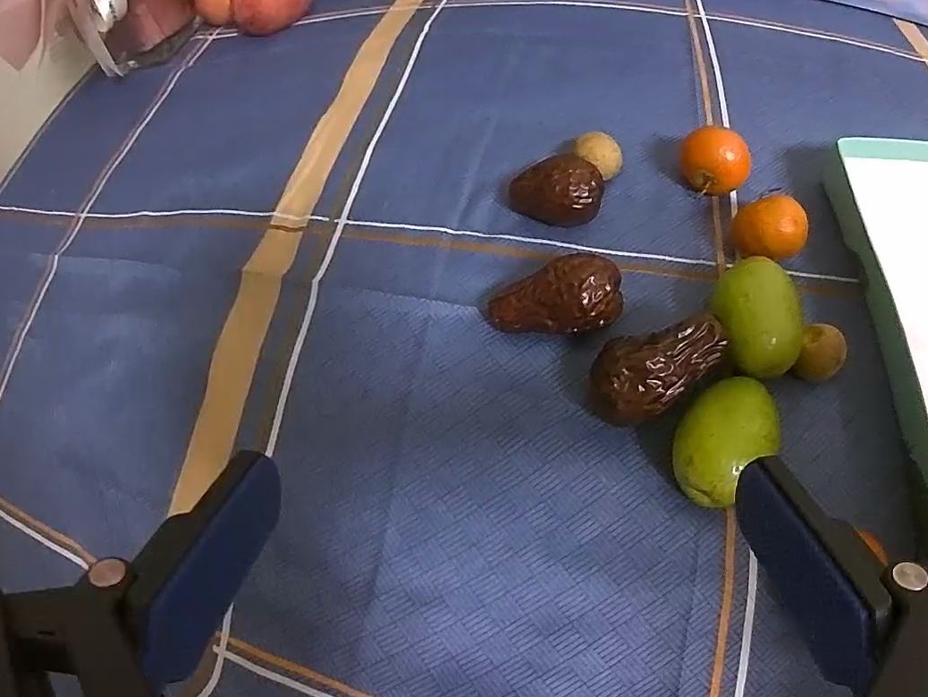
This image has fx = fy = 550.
farther object (the blue cloth at column 486, row 616 | the dark brown wrinkled fruit at column 571, row 292):
the dark brown wrinkled fruit
the dark brown wrinkled fruit at column 571, row 292 width estimate:
1 inch
